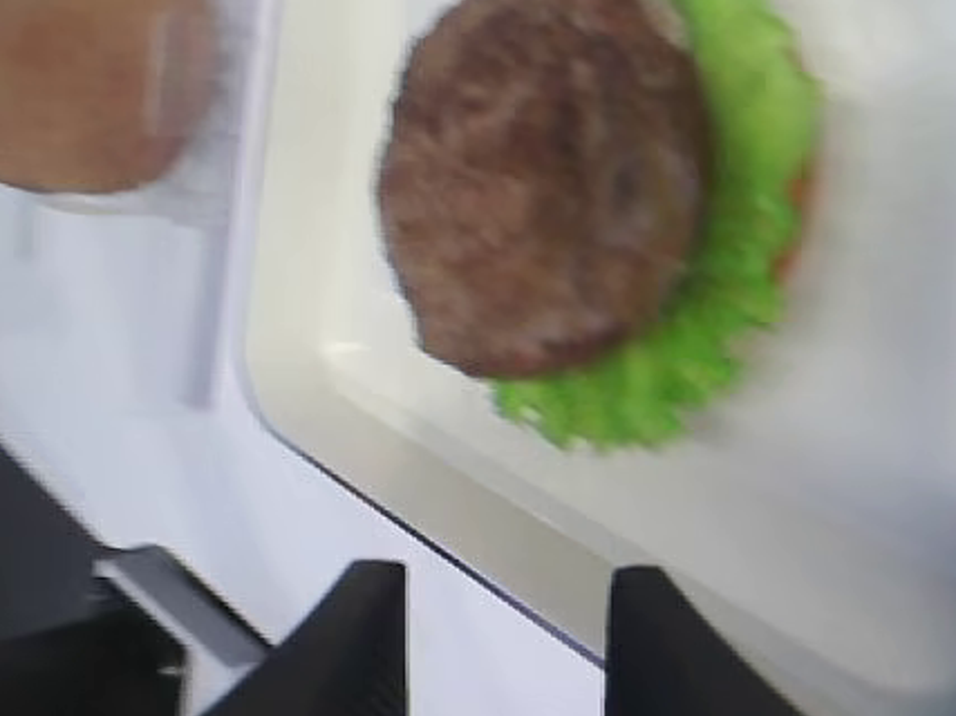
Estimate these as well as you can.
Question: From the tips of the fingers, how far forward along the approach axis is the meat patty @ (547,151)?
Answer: 11.2 centimeters

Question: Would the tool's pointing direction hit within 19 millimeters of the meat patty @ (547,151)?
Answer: No

